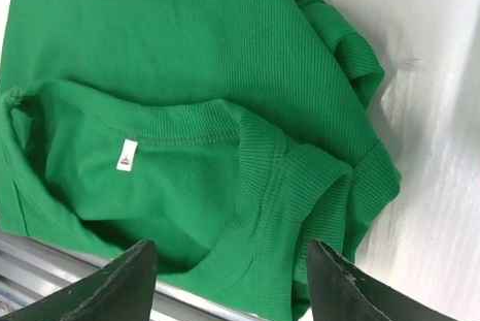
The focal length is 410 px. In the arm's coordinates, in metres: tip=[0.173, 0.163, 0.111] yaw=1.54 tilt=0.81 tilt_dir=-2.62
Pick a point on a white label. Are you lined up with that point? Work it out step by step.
White label: at (125, 161)
Going straight down, the gripper lands at: (282, 214)
Error right in the image ≈ -0.099 m
Error up in the image ≈ 0.018 m
Image right, in the arm's axes = (cos(yaw), sin(yaw)) = (cos(1.54), sin(1.54)) = (0.031, 1.000)
Image up, in the arm's axes = (-sin(yaw), cos(yaw)) = (-1.000, 0.031)
Move = error right × image right + error up × image up = -0.099 × (0.031, 1.000) + 0.018 × (-1.000, 0.031) = (-0.021, -0.098) m
New position = tip + move = (0.173, 0.163) + (-0.021, -0.098) = (0.152, 0.065) m
Length of the move = √((-0.021)² + (-0.098)²) = 0.100 m
Lined up (within 0.02 m)? 0.100 ≥ 0.02, so no
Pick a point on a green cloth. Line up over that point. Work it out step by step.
Green cloth: at (201, 52)
Going straight down, the gripper lands at: (282, 214)
Error right in the image ≈ -0.057 m
Error up in the image ≈ 0.078 m
Image right, in the arm's axes = (cos(yaw), sin(yaw)) = (cos(1.54), sin(1.54)) = (0.031, 1.000)
Image up, in the arm's axes = (-sin(yaw), cos(yaw)) = (-1.000, 0.031)
Move = error right × image right + error up × image up = -0.057 × (0.031, 1.000) + 0.078 × (-1.000, 0.031) = (-0.080, -0.055) m
New position = tip + move = (0.173, 0.163) + (-0.080, -0.055) = (0.093, 0.108) m
Length of the move = √((-0.080)² + (-0.055)²) = 0.097 m
Lined up already (within 0.02 m)? 0.097 ≥ 0.02, so no
